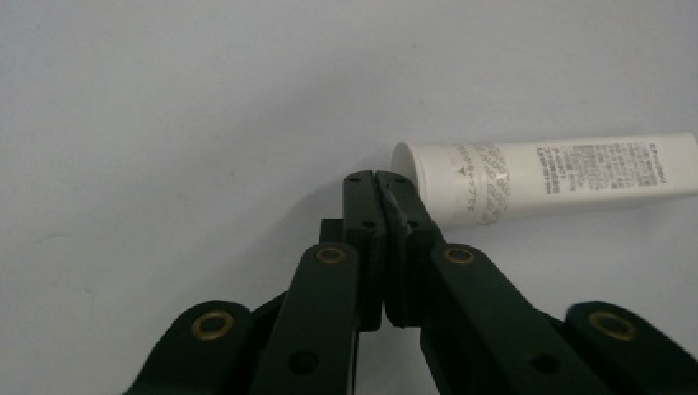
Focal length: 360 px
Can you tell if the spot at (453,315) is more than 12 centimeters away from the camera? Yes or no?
no
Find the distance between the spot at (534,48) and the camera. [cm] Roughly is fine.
Approximately 13 centimeters.
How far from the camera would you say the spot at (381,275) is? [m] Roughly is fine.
Approximately 0.08 meters.
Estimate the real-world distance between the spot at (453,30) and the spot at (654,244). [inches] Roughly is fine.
4 inches or so.
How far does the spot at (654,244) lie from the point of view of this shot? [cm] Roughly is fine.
It's roughly 12 centimeters from the lens.
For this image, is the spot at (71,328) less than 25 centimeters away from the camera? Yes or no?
yes
